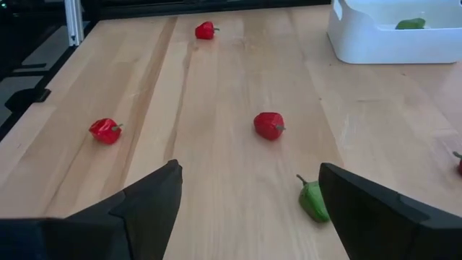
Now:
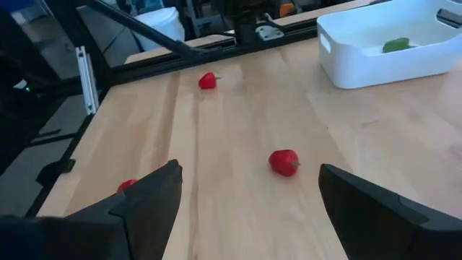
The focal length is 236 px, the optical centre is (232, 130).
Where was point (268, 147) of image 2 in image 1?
[256, 108]
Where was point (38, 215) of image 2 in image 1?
[3, 140]
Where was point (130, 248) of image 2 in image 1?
on the gripper
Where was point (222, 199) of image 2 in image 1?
[199, 152]
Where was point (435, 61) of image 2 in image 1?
[448, 47]
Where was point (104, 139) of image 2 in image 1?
[85, 73]
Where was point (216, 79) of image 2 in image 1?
[215, 30]
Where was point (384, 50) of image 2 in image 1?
[397, 28]
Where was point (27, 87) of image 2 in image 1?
[3, 3]
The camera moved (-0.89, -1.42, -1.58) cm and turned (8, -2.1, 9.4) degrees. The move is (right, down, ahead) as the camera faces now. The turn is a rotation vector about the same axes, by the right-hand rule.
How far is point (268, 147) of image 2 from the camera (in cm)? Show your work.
Same point in image 1: (256, 108)
Lens distortion: small
With the camera's turn undone = (256, 108) rotated by (-8, 2.1, -9.4) degrees = (263, 137)
Parallax in y = 137 - 147 = -10 px
Pixels from centre = 137 - 130 = 7 px
Depth = (focal length * move down - pixels from centre * move ahead) / parallax = (236 * (-1.42) - 7 * (-1.58)) / (-10) = (-335.12 - (-11.06)) / (-10) = -324.06 / (-10) = 32.4 cm
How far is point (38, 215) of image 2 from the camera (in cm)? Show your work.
Same point in image 1: (3, 140)
Lens distortion: small
With the camera's turn undone = (3, 140) rotated by (-8, 2.1, -9.4) degrees = (21, 209)
Parallax in x = 21 - 38 = -17 px
Pixels from centre = 21 - 232 = -211 px
Depth = (focal length * move right - pixels from centre * move ahead) / parallax = (236 * (-0.89) - (-211) * (-1.58)) / (-17) = (-210.04 - 333.38) / (-17) = -543.42 / (-17) = 32.0 cm
